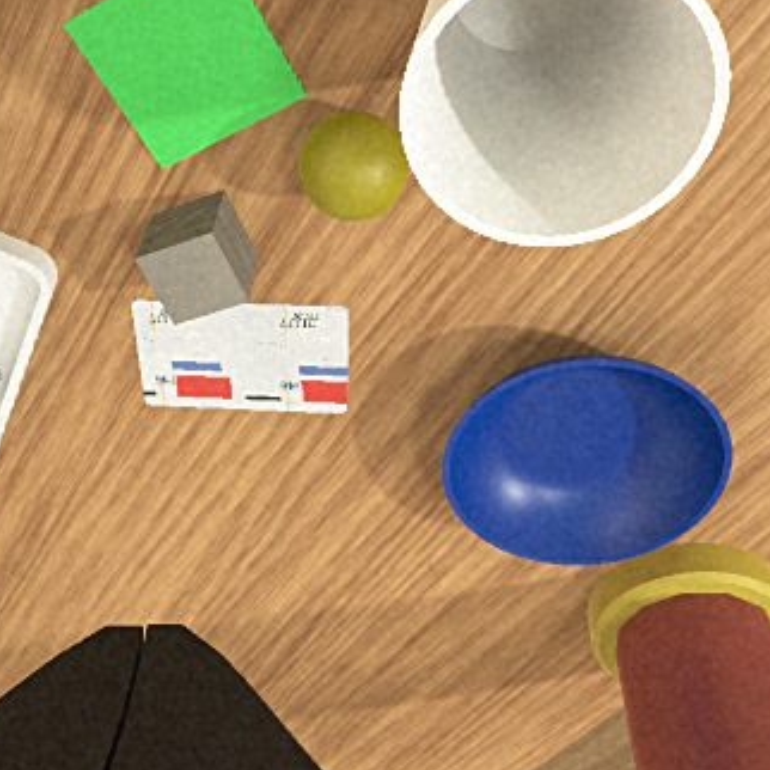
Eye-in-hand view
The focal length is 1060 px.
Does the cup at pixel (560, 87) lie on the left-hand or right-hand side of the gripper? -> right
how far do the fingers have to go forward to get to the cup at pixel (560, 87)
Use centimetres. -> about 21.5 centimetres
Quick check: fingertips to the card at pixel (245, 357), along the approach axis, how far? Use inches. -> about 11.2 inches
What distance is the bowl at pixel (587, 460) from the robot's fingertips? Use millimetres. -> about 338 millimetres
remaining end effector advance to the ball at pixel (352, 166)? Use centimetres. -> about 22.4 centimetres
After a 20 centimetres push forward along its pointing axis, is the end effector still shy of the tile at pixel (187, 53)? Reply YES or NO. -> YES
